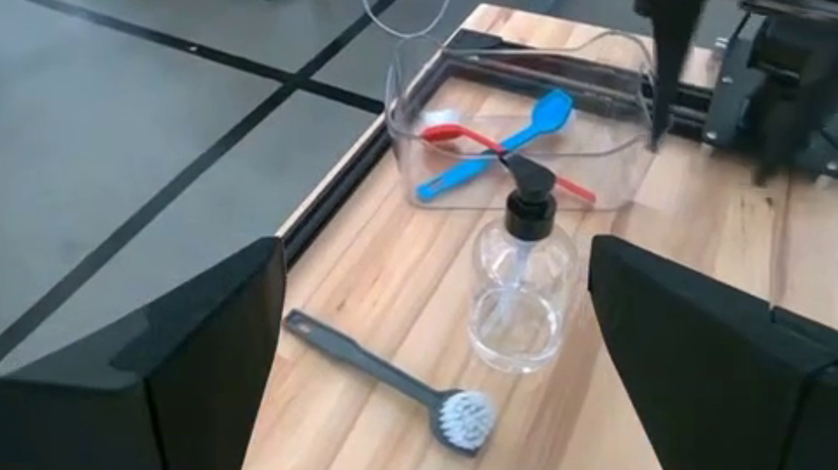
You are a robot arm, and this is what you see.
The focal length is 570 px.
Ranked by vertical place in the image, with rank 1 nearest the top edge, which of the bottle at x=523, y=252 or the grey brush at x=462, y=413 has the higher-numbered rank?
the grey brush
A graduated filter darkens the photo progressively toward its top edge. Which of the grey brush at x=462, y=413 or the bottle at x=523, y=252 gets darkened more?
the bottle
